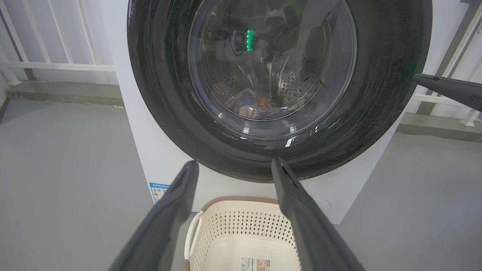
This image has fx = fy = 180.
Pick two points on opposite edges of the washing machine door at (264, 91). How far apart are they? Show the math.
Physical size ≈ 44.4 cm
Edge pixels: (139, 91), (414, 91)
Size in pixels = 414 - 139 = 275 px
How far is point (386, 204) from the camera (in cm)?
62.6
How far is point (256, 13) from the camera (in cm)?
29.0
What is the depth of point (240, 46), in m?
0.327
